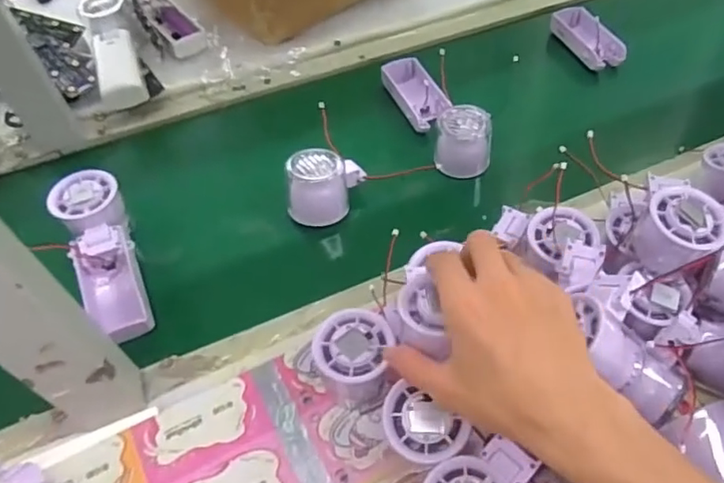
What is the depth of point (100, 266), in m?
0.495
